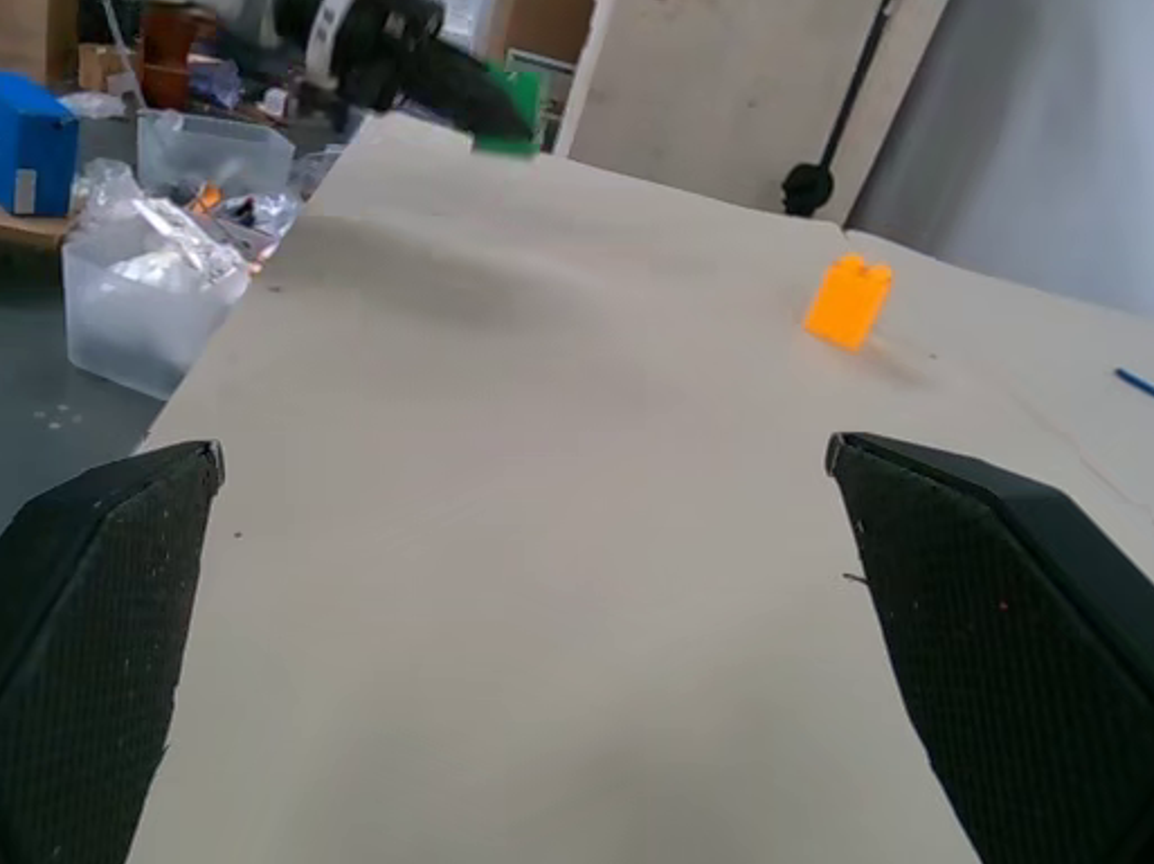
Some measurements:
how long the orange-yellow cube located at 851,300 is? That's around 4.6 cm.
I need the width of the orange-yellow cube located at 851,300. roughly 3.2 cm
